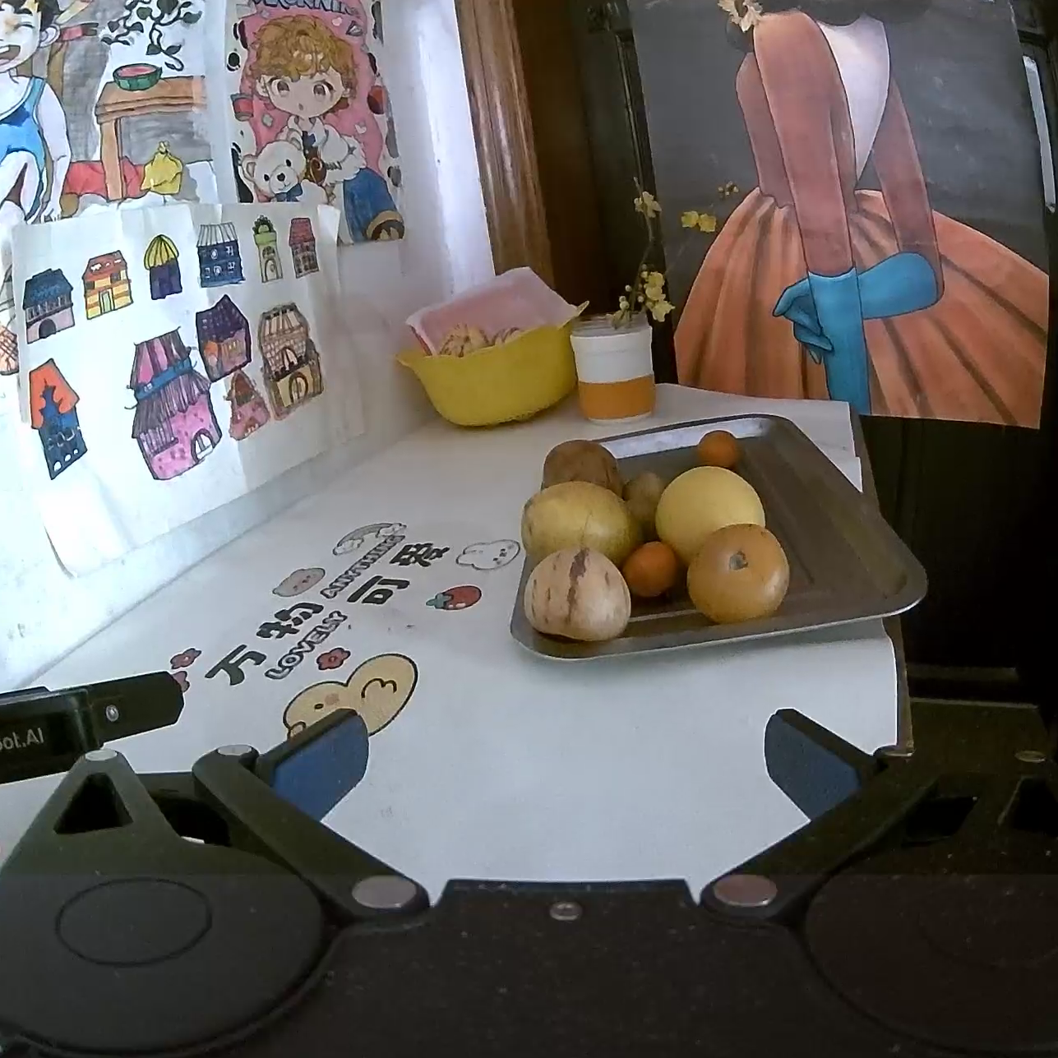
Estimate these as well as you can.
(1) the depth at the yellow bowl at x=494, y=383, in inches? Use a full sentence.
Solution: The yellow bowl at x=494, y=383 is at a depth of 24 in.
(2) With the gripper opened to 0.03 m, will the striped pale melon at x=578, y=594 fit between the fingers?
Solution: no
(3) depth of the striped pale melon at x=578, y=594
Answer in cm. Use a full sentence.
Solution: From the viewpoint of this photo, the striped pale melon at x=578, y=594 is 26 cm away.
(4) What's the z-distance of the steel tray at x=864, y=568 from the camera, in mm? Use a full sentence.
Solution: The steel tray at x=864, y=568 sits 290 mm from the camera.
